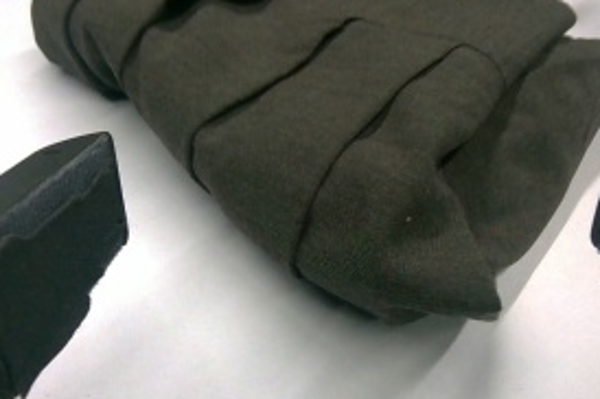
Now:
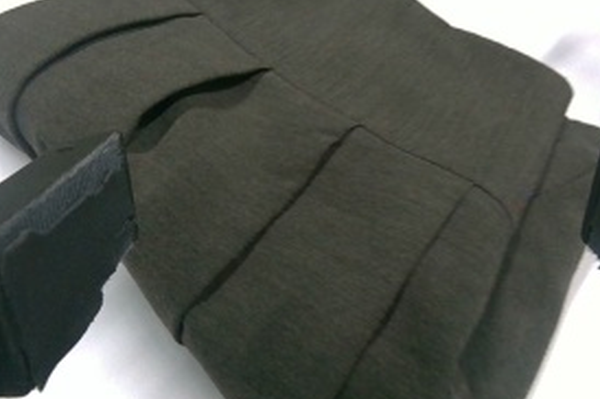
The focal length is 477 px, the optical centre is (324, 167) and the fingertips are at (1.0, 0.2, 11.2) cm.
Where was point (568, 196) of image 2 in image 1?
[565, 70]
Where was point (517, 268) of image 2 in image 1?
[513, 126]
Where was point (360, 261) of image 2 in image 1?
[351, 91]
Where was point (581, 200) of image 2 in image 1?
[580, 77]
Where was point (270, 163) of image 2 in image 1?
[278, 46]
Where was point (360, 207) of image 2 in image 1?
[355, 63]
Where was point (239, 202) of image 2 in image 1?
[248, 66]
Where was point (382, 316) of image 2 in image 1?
[368, 119]
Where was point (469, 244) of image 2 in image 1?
[455, 78]
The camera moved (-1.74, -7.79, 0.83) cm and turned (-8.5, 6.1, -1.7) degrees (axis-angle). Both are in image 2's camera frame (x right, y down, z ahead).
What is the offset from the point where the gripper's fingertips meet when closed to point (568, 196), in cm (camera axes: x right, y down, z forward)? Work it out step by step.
In image 1: (565, 70)
Lens distortion: small
Corrected for the turn = (565, 70) rotated by (8.5, -6.1, 1.7) degrees = (516, 7)
Parallax in y = 7 - 196 = -189 px
Pixels from centre = 7 - 167 = -160 px
Depth = (focal length * move down - pixels from centre * move ahead) / parallax = (477 * (-7.79) - (-160) * 0.83) / (-189) = (-3715.83 - (-132.8)) / (-189) = -3583.03 / (-189) = 19.0 cm
Right of the camera = (x - centre x) * depth / focal length = (568 - 324) * 19.0 / 477 = 9.7 cm
Down from the camera = (y - centre y) * depth / focal length = (196 - 167) * 19.0 / 477 = 1.2 cm
From the fingertips = (right, down, depth) - fingertips = (9.7, 1.2, 19.0) - (1.0, 0.2, 11.2) = (8.7, 1.0, 7.8) cm
Between the fingers? no
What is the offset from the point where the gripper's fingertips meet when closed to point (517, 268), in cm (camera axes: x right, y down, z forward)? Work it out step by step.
In image 1: (513, 126)
Lens distortion: small
Corrected for the turn = (513, 126) rotated by (8.5, -6.1, 1.7) degrees = (462, 61)
Parallax in y = 61 - 268 = -207 px
Pixels from centre = 61 - 167 = -106 px
Depth = (focal length * move down - pixels from centre * move ahead) / parallax = (477 * (-7.79) - (-106) * 0.83) / (-207) = (-3715.83 - (-87.98)) / (-207) = -3627.85 / (-207) = 17.5 cm
Right of the camera = (x - centre x) * depth / focal length = (517 - 324) * 17.5 / 477 = 7.1 cm
Down from the camera = (y - centre y) * depth / focal length = (268 - 167) * 17.5 / 477 = 3.7 cm
From the fingertips = (right, down, depth) - fingertips = (7.1, 3.7, 17.5) - (1.0, 0.2, 11.2) = (6.1, 3.5, 6.3) cm
Between the fingers? no
